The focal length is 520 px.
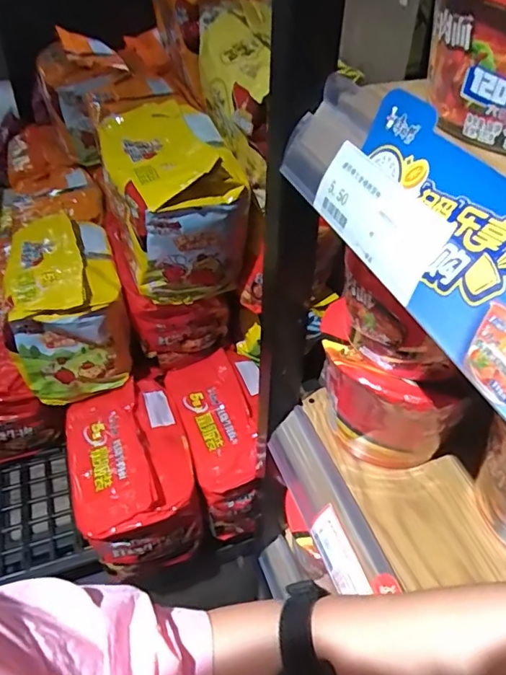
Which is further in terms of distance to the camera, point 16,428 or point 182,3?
point 16,428

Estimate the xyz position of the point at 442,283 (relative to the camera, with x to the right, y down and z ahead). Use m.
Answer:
(0.074, -0.021, 0.202)

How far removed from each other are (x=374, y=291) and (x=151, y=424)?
1.270 feet

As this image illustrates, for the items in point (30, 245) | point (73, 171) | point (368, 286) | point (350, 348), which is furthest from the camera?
point (73, 171)

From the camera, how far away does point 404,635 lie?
26.6 cm

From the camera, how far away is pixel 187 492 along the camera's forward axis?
1.864ft

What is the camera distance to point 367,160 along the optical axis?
0.814 feet

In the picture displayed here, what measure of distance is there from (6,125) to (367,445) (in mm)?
1033

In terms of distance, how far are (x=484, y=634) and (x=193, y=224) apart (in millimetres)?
421

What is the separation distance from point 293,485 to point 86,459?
247 mm

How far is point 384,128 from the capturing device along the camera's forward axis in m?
0.24

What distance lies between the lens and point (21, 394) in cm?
66.7

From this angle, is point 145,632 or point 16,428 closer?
point 145,632

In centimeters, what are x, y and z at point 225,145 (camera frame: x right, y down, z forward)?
(-3.1, -22.0, 59.2)

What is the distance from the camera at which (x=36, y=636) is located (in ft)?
0.85

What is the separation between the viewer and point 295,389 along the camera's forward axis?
1.528 feet

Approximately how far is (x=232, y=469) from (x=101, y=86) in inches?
24.25

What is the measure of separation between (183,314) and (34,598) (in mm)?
395

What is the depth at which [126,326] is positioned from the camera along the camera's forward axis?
65.5cm

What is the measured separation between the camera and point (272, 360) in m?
0.45

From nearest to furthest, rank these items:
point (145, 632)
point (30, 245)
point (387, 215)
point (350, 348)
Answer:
point (387, 215)
point (145, 632)
point (350, 348)
point (30, 245)

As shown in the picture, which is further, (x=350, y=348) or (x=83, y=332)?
(x=83, y=332)

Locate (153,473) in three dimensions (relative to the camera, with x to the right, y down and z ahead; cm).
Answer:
(-11.2, 15.2, 58.0)
